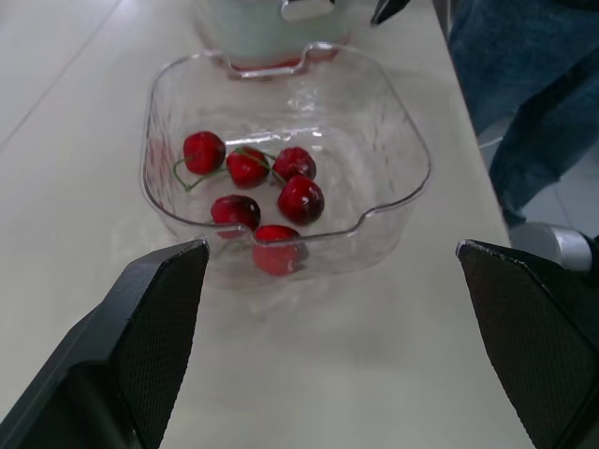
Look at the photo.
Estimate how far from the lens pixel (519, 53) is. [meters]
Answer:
0.557 m.
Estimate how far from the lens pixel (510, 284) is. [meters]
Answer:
0.078 m.
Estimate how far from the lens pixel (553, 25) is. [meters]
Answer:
0.504 m.
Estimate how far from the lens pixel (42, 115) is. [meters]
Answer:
0.317 m.
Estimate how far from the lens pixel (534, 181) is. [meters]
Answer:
0.927 m.
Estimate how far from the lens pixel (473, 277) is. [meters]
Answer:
0.096 m.
